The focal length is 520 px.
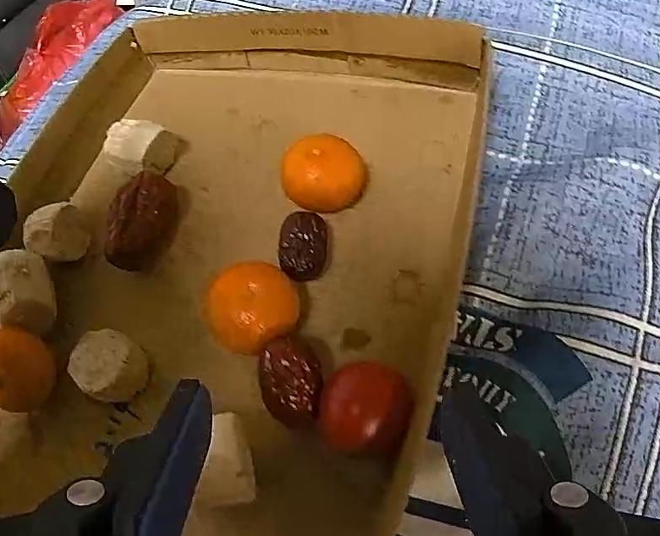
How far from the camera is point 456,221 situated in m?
0.199

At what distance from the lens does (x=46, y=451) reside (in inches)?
7.21

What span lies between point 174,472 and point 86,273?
0.170 m

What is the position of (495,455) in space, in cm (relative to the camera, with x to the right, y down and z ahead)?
(2.9, 3.2, 8.2)

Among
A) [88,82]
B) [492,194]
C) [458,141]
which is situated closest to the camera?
[492,194]

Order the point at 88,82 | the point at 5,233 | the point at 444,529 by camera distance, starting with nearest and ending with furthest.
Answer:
the point at 5,233
the point at 444,529
the point at 88,82

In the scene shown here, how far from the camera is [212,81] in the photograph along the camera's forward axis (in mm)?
274

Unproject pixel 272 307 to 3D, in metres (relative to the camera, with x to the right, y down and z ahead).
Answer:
(-0.020, 0.014, 0.175)

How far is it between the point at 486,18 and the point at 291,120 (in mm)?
132

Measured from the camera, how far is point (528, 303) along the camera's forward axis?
0.612 ft

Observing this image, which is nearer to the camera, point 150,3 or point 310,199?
point 310,199

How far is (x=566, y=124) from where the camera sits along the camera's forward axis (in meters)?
0.219

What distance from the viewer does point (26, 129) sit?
0.940ft

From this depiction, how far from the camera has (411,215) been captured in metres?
0.211

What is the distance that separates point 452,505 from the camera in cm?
15.9

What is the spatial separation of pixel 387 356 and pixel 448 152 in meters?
0.097

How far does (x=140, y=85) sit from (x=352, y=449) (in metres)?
0.241

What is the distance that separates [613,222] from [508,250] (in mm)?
49

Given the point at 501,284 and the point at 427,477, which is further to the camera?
the point at 501,284

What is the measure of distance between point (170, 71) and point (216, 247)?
139 millimetres

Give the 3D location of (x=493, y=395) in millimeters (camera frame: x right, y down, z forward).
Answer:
(57, 44, 170)

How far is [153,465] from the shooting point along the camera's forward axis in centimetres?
7.8
